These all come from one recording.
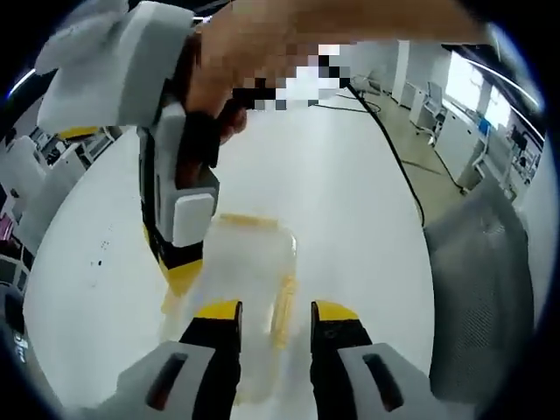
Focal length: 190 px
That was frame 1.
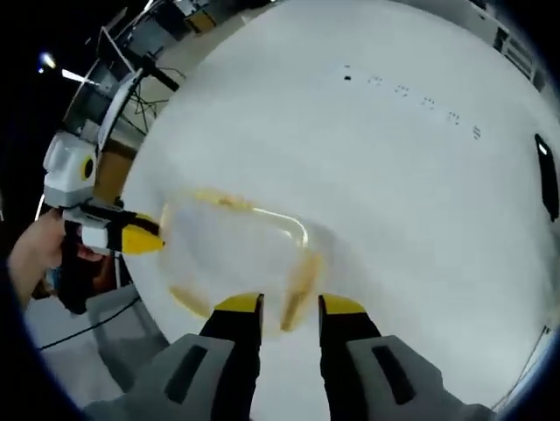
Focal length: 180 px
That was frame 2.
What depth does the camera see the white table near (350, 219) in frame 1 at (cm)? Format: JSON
{"result_cm": 27.6}

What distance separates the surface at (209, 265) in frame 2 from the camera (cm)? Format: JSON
{"result_cm": 23.7}

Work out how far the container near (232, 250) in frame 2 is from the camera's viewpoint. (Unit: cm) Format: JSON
{"result_cm": 22.6}

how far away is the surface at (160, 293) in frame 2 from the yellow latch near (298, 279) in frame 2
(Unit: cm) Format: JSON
{"result_cm": 28.3}

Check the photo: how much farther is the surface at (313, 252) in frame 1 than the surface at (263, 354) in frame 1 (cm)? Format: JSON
{"result_cm": 7.8}

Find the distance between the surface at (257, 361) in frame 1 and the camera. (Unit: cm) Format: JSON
{"result_cm": 16.2}

